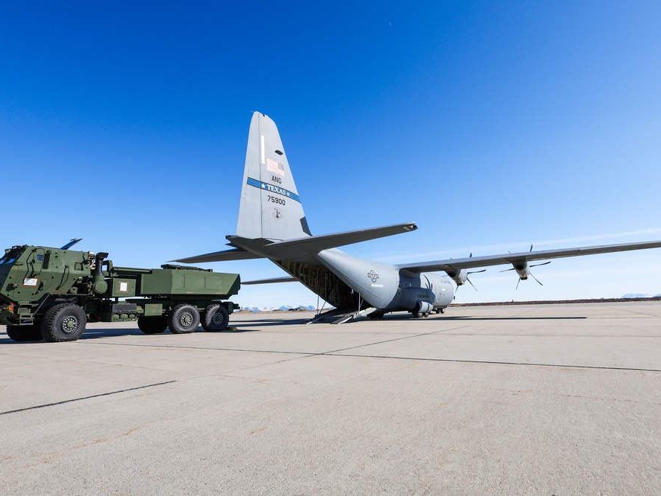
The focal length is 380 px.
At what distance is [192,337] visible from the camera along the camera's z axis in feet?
38.9

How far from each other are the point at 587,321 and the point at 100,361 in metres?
15.6

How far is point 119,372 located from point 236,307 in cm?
994

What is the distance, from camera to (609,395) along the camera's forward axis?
349 cm

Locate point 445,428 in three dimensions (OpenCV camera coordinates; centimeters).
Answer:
(85, 133, 277)

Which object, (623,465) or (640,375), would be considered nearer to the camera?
(623,465)

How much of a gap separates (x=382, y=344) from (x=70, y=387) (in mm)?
5541

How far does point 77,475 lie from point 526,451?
8.68ft

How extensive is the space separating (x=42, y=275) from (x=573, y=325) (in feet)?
53.9

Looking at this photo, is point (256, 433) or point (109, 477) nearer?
point (109, 477)

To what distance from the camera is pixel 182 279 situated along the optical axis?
13854 millimetres

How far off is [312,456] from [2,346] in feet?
37.0

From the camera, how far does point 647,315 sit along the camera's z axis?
17.5 m

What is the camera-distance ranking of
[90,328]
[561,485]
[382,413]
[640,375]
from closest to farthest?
1. [561,485]
2. [382,413]
3. [640,375]
4. [90,328]

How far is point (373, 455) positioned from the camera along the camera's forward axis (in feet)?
7.67

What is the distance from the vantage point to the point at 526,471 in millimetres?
2051

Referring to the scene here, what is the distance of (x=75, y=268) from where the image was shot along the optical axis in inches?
466

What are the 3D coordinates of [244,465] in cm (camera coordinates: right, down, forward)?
(-50, 128, 225)

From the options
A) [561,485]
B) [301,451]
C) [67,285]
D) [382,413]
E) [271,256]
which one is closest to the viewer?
[561,485]

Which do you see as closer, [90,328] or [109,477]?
[109,477]

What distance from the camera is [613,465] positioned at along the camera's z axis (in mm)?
2094

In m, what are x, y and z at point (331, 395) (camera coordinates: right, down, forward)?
(0.02, 1.48, 3.82)

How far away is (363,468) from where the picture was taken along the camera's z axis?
85.1 inches
